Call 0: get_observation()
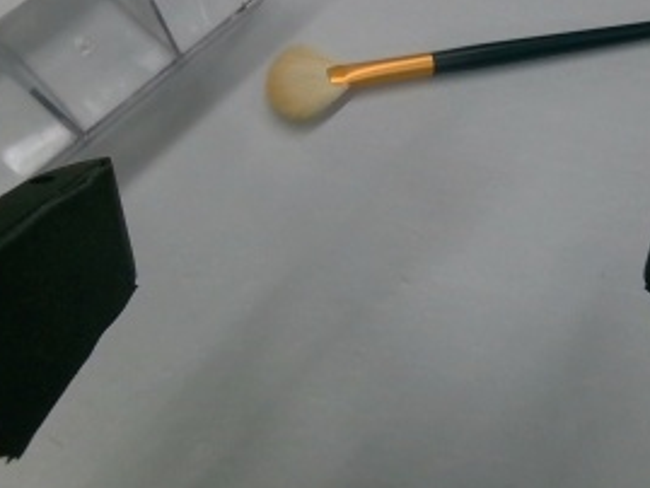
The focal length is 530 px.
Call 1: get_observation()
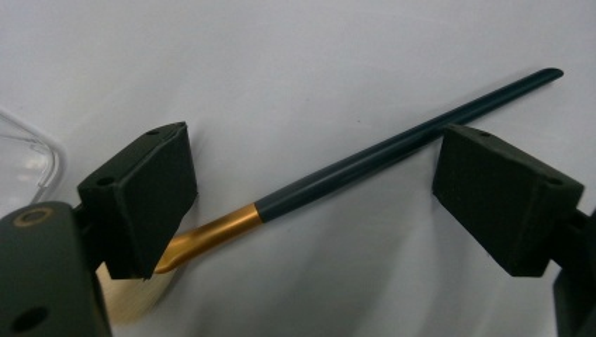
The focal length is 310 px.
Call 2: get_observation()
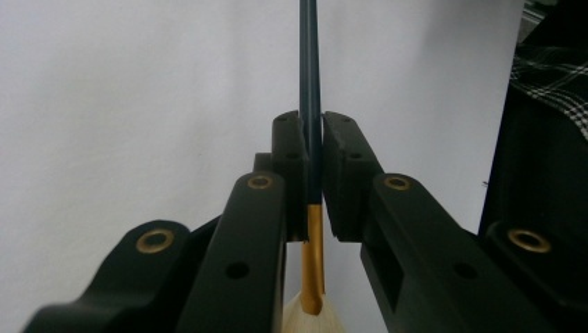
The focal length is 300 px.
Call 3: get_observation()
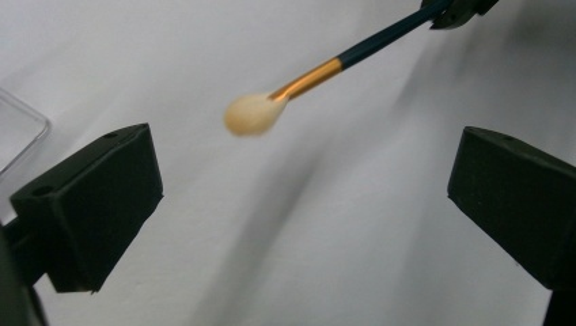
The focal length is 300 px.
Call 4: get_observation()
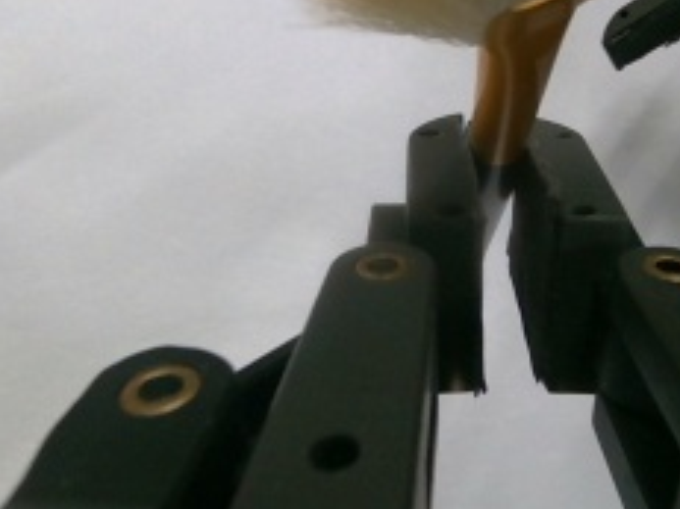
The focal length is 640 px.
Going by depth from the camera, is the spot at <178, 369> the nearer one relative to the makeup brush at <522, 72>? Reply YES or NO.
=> YES.
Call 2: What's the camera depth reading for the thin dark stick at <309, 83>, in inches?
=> Approximately 4.5 inches.
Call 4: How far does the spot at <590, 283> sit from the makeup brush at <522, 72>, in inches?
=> Approximately 1.3 inches.
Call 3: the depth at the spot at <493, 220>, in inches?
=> Approximately 2.9 inches.
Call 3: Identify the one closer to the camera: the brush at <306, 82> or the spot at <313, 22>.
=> The brush at <306, 82>.
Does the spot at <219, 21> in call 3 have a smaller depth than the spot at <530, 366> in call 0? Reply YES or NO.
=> NO.
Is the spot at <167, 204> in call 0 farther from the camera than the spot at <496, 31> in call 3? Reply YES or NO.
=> NO.
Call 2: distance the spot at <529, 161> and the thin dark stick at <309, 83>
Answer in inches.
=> Approximately 6.0 inches.
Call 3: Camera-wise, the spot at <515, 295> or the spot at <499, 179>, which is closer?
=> The spot at <499, 179>.
